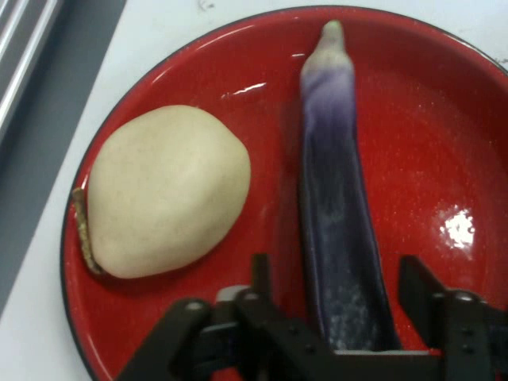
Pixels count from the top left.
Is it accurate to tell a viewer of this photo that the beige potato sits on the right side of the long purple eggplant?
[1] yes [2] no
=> 2
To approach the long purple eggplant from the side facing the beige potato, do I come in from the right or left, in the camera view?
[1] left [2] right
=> 1
